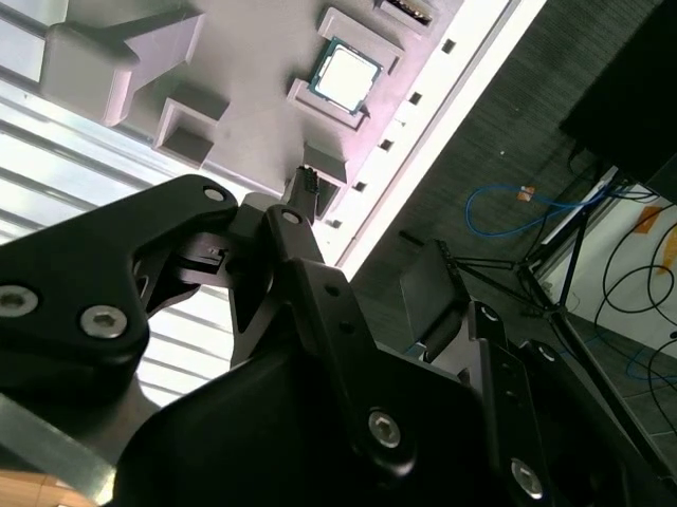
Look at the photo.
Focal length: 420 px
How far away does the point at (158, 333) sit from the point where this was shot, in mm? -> About 426 mm.
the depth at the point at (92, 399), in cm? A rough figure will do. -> About 6 cm from the camera.
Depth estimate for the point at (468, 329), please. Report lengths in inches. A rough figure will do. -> 4 in or so.
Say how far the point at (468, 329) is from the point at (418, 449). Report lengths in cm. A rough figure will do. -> It comes to 5 cm.
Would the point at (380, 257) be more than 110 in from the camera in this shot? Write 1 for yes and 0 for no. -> 0
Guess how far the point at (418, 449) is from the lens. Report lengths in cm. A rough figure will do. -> It's 7 cm away.
